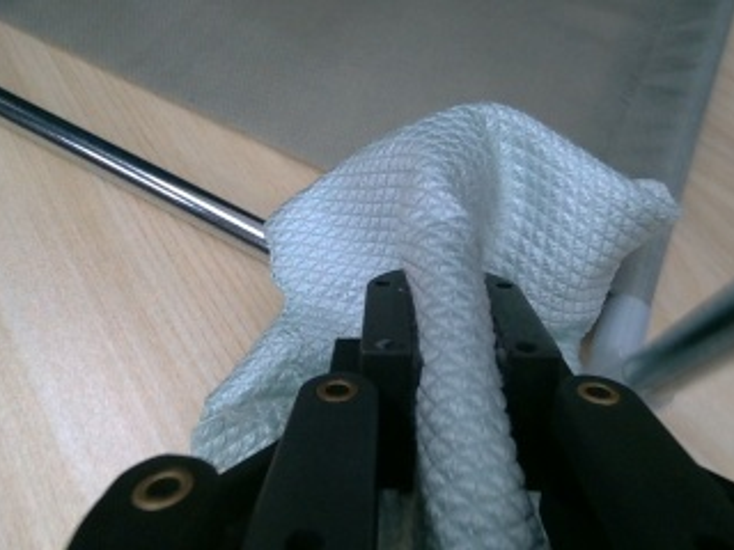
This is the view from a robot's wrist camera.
> From where this photo was taken, how far away is the bottom chrome rod at <99, 154> (cm)? Digits only.
15
> From where this photo was taken, how far away is the cloth at <478, 276> (cm)? Digits only.
8
> From where this photo was taken, how far away is the spot at pixel <255, 310> (cm)? Digits only.
13
> From where this photo was taken, how far away is the spot at pixel <730, 150> (cm)? Digits only.
16
> From where this photo was taken, how far away is the spot at pixel <88, 459> (cm)? Digits only.
11
